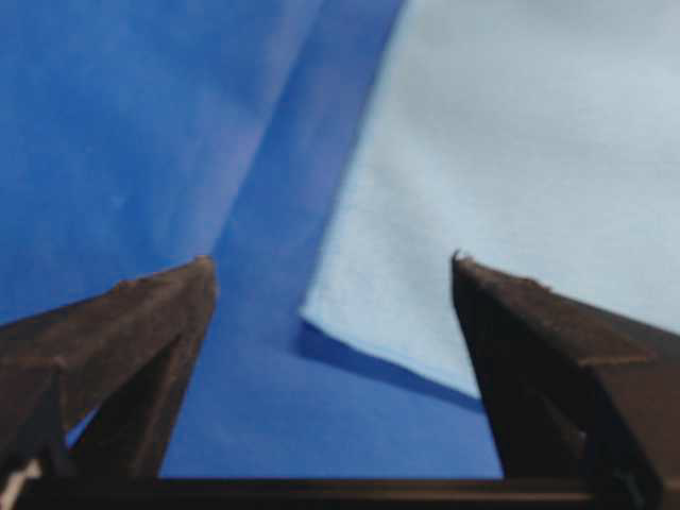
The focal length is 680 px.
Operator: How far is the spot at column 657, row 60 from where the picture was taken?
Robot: 27.0 cm
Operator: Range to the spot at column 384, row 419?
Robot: 21.7 cm
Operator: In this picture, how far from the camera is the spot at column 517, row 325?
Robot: 10.7 cm
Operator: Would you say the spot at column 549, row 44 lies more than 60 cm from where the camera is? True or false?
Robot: false
